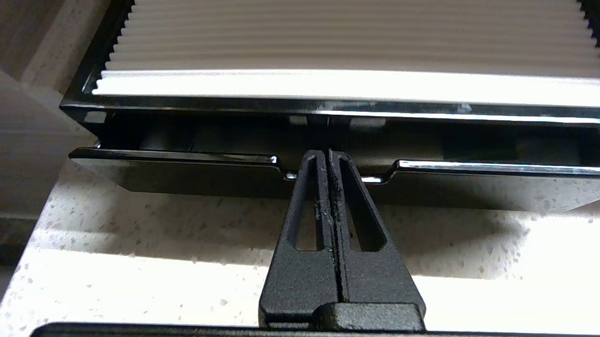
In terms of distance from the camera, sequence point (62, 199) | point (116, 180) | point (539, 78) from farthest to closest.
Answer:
point (62, 199) → point (116, 180) → point (539, 78)

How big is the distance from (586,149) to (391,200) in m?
0.076

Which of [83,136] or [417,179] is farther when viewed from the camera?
[83,136]

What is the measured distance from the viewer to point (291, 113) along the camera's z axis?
0.379ft

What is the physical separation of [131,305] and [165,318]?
0.020 meters

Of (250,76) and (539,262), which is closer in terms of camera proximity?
(250,76)

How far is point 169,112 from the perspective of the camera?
119 mm

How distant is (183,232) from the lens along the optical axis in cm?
16.6

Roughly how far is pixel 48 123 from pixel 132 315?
0.130 metres

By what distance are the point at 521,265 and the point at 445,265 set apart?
3.7 centimetres

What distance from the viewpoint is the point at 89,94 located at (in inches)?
4.83

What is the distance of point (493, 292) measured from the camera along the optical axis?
0.144 metres

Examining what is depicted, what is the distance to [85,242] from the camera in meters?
0.167

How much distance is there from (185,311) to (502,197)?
0.513ft

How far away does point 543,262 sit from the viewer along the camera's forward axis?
0.484 ft

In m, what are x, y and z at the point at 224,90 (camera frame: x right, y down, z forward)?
(-0.030, -0.032, 0.120)

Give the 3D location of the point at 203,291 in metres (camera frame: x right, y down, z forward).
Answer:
(-0.049, 0.060, 0.153)

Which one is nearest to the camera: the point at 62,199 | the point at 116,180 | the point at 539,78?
the point at 539,78

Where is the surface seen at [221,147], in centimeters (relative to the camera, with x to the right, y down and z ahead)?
(-3.6, -1.1, 13.8)

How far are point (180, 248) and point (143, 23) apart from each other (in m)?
0.111

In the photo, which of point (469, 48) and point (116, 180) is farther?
point (116, 180)

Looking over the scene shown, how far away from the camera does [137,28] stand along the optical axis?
135 mm

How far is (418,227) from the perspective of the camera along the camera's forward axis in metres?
0.158
